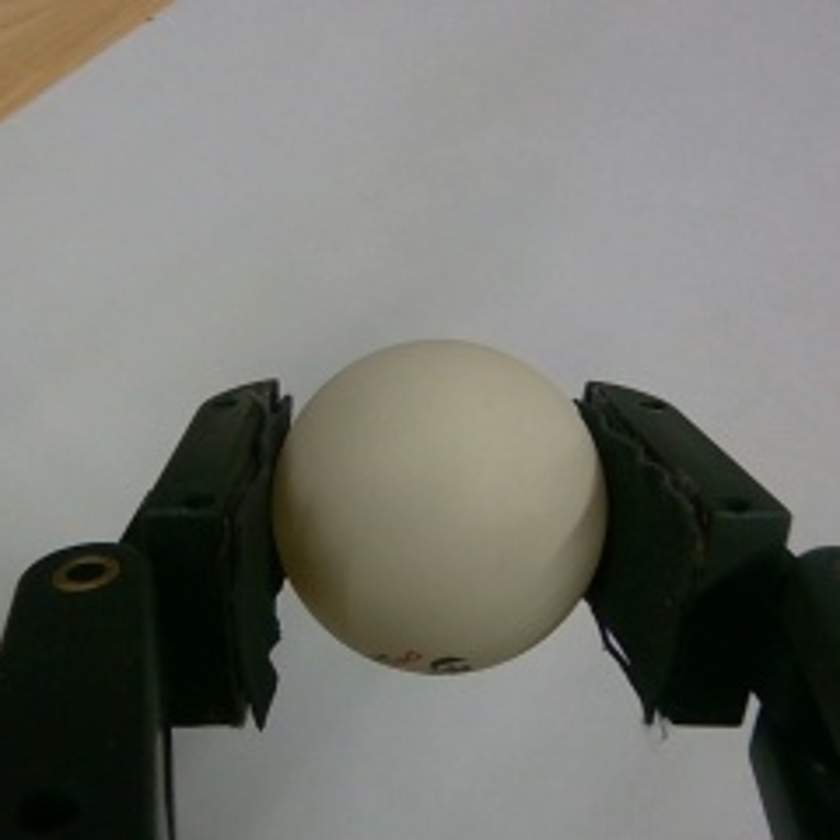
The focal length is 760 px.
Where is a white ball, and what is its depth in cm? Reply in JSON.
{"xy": [439, 491], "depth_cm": 7.5}
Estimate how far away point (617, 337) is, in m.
0.272
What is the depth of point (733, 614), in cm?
7.3
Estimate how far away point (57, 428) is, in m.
0.258
